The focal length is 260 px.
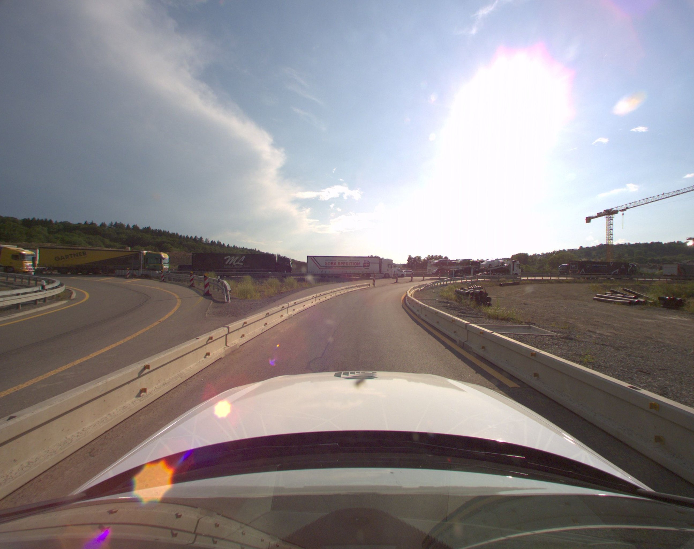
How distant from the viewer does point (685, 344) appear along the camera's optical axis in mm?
6919

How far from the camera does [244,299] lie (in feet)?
51.2

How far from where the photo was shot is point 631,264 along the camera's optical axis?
61.4m

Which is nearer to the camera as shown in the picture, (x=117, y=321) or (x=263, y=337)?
(x=263, y=337)

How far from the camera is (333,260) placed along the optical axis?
4806 cm

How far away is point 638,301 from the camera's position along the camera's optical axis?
1961 cm

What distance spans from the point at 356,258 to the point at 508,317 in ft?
131

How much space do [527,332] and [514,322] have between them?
2.44ft

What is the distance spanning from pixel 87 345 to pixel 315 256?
41.8 metres

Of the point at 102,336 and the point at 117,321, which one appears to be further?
the point at 117,321

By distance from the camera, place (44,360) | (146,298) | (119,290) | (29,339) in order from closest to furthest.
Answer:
(44,360)
(29,339)
(146,298)
(119,290)

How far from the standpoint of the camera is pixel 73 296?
17.4 m

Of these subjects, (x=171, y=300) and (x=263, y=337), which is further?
(x=171, y=300)

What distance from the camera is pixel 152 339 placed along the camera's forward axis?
20.5ft

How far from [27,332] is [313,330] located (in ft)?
26.9

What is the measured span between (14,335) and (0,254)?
5351cm

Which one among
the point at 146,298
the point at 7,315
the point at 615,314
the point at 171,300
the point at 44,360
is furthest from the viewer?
the point at 146,298

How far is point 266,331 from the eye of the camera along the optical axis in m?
6.90

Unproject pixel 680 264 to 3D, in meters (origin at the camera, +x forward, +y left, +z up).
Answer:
(63.78, -80.72, 2.12)

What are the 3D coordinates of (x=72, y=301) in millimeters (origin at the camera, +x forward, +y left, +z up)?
(15008, 16141, -1645)

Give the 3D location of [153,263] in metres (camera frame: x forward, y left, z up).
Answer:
(42.39, 32.45, 1.56)

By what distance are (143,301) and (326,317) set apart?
40.7ft

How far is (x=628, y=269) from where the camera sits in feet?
201
